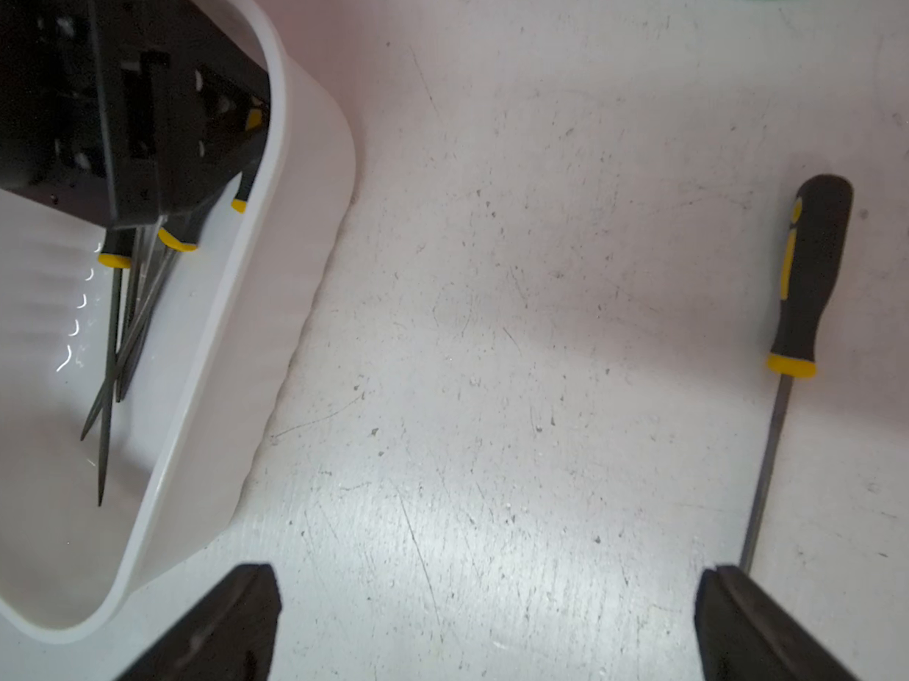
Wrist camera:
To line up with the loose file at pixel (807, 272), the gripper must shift right.
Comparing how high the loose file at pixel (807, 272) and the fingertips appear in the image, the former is higher.
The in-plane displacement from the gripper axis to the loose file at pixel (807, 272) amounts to 3.9 inches right and 1.1 inches up.
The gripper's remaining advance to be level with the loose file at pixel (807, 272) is 3.5 inches.
